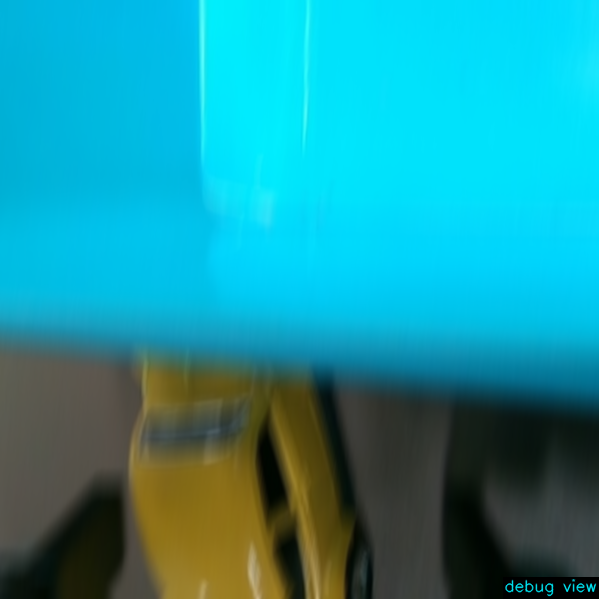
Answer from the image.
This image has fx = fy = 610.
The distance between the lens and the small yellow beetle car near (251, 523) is 134 mm.
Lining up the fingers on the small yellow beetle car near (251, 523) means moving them 5 mm to the left and 15 mm up.
